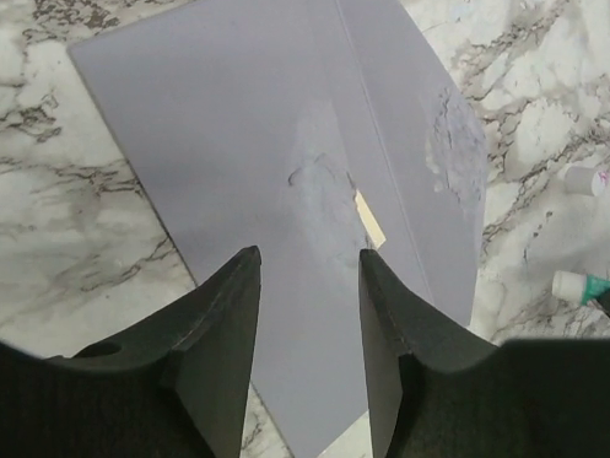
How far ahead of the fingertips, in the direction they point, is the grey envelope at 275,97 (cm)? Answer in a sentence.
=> The fingertips would draw even with the grey envelope at 275,97 after a forward move of 8.3 centimetres.
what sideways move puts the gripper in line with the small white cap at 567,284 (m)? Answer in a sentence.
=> Measured sideways from the fingers, the position of the small white cap at 567,284 is 0.157 metres to the right.
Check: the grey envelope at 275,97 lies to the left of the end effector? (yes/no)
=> yes
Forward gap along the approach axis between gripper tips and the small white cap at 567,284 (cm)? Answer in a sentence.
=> The gripper's remaining advance to be level with the small white cap at 567,284 is 7.2 centimetres.
